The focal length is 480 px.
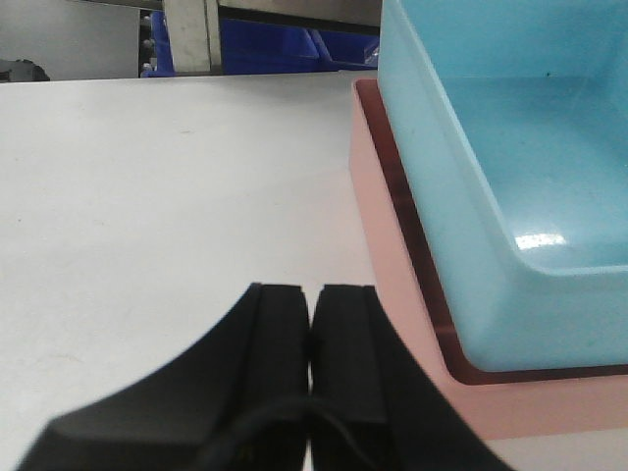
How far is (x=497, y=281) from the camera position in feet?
0.696

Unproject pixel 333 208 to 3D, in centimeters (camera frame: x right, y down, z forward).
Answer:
(2.9, -0.6, 46.2)

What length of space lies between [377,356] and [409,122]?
0.255 meters

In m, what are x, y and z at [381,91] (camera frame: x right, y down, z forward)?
(0.061, -0.096, 0.379)

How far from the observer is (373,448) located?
0.065 m

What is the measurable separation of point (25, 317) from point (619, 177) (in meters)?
0.470

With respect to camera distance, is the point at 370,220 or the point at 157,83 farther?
the point at 157,83

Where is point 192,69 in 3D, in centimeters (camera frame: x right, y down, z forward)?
(-13.2, -17.5, 58.5)

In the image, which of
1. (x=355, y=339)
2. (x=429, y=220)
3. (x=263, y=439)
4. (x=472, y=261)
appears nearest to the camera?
(x=263, y=439)

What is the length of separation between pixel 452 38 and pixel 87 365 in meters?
0.374

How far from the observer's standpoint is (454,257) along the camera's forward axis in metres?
0.260

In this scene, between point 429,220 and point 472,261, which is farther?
point 429,220

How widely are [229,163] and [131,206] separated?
0.106 m

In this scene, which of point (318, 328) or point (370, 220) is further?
point (370, 220)

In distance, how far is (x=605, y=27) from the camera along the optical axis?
16.56 inches

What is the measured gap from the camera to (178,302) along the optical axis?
373 mm

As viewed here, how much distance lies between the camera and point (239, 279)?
0.393 m

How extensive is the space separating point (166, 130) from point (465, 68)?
306 mm

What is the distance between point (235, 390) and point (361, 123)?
0.351 m

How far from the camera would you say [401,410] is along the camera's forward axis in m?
0.071

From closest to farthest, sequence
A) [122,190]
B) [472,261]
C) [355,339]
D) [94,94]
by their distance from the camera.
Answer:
[355,339]
[472,261]
[122,190]
[94,94]

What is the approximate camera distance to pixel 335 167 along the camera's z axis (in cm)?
50.5

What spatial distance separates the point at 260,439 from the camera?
0.066 m
